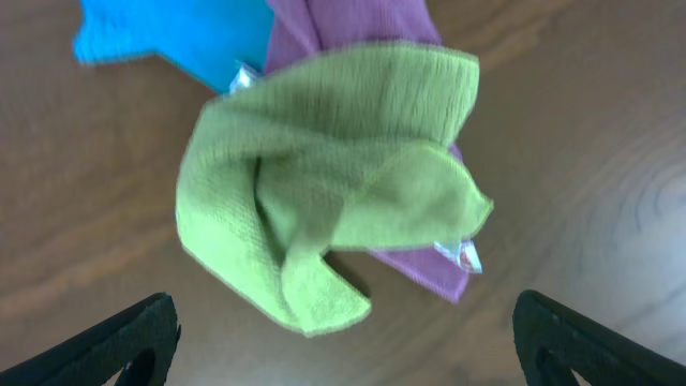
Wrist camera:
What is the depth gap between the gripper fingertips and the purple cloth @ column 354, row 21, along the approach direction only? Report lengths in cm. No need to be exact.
Depth-wise, along the approach, the purple cloth @ column 354, row 21 lies in front of the fingers by 16 cm.

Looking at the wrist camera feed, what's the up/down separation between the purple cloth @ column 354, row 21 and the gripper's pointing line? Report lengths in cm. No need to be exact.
In the end effector frame, the vertical misalignment between the approach axis and the purple cloth @ column 354, row 21 is 8 cm up.

